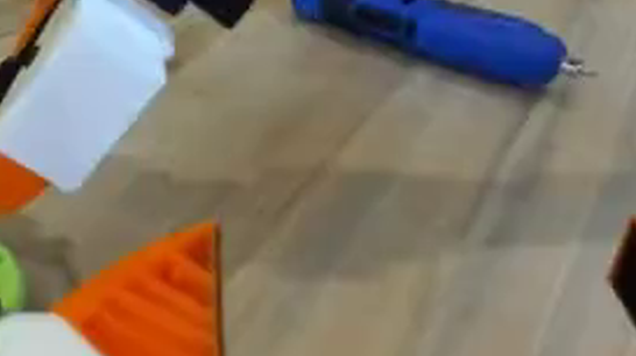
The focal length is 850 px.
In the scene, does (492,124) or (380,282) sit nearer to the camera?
(380,282)

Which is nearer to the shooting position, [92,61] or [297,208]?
[92,61]

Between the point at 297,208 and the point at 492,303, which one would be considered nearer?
the point at 492,303

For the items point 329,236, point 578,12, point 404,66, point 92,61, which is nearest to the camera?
point 92,61

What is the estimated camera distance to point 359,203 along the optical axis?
1.594 feet

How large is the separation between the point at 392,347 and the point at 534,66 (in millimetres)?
285

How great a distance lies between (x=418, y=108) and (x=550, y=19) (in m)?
0.22

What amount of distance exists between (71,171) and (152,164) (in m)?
0.19

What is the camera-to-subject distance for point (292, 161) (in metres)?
0.51

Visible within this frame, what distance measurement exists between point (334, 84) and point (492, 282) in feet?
0.68

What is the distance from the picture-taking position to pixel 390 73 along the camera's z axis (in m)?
0.62

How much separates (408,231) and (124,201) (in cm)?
15.7

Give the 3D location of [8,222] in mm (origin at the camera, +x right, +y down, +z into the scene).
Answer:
(-161, 23, 425)

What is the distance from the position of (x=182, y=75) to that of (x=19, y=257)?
0.21 meters

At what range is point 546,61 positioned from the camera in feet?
1.99

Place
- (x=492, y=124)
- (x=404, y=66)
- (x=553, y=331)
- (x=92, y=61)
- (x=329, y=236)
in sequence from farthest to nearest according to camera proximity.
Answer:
(x=404, y=66) > (x=492, y=124) > (x=329, y=236) > (x=553, y=331) > (x=92, y=61)

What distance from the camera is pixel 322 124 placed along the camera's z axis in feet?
1.81

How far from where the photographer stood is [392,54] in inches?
25.53

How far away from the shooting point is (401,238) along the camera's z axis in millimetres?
465

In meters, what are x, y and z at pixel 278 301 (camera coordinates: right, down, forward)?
(-0.019, 0.060, 0.410)

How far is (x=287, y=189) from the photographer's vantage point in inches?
19.13

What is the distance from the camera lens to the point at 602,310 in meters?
0.44

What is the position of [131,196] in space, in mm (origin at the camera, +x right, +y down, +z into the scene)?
(-103, 10, 460)
